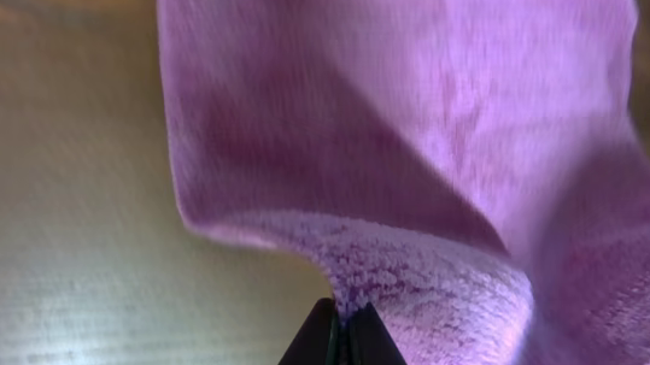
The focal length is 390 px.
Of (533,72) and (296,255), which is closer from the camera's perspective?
(296,255)

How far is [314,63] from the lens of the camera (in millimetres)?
189

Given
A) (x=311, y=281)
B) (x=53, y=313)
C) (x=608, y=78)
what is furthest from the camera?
(x=608, y=78)

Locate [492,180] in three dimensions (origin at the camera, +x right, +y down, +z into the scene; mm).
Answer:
(100, -1, 229)

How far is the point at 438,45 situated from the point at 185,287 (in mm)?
178

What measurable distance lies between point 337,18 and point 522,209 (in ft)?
0.522

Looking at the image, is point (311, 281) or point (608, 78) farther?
point (608, 78)

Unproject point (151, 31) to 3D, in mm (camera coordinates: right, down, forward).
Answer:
(-75, -66, 172)

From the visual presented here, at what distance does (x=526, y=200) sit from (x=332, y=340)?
0.209 metres

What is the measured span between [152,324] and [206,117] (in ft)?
0.312

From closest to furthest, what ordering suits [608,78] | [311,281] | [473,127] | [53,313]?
[53,313]
[311,281]
[473,127]
[608,78]

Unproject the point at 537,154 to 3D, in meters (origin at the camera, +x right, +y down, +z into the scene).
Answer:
(0.135, -0.018, 0.243)

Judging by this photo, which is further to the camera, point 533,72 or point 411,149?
point 533,72

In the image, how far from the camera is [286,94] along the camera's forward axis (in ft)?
0.609

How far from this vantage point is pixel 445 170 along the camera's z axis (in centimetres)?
21.7

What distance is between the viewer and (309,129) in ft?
0.619

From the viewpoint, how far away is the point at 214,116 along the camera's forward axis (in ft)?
0.578

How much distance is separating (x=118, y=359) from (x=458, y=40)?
231 millimetres

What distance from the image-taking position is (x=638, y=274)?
0.194 meters

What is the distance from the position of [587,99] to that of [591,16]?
0.056 m

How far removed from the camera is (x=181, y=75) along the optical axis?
172 millimetres

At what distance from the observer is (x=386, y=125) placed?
202 millimetres

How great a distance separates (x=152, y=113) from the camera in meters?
0.173
